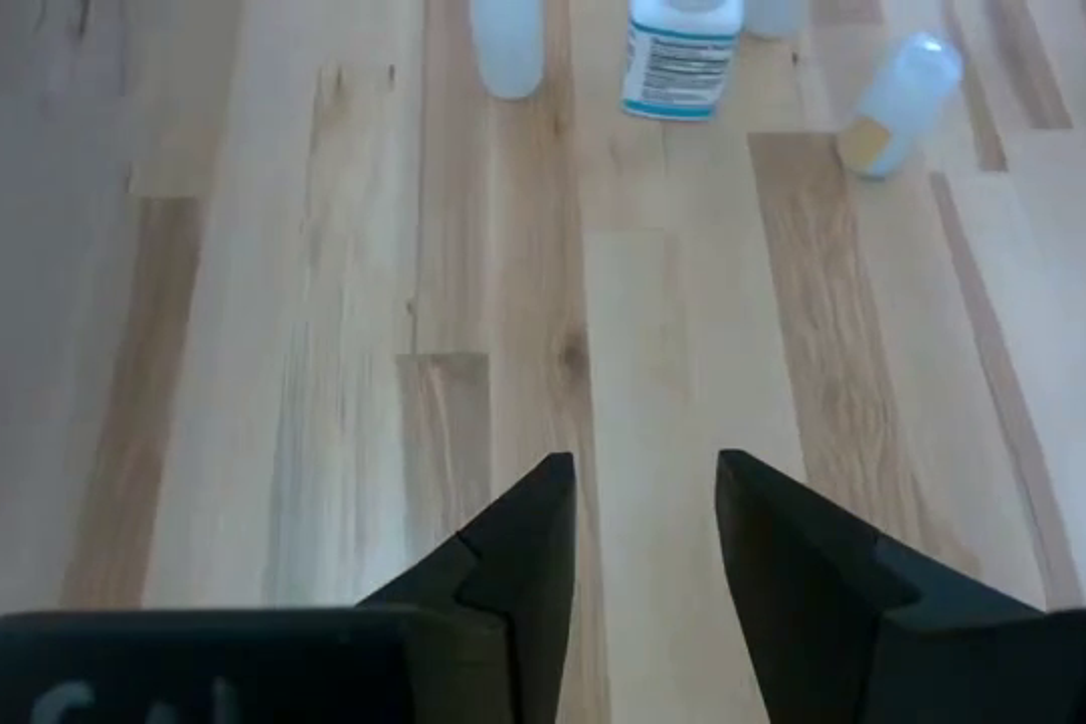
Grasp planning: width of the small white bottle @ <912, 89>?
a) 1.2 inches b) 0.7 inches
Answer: a
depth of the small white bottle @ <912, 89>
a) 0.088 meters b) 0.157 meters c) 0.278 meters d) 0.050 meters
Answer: c
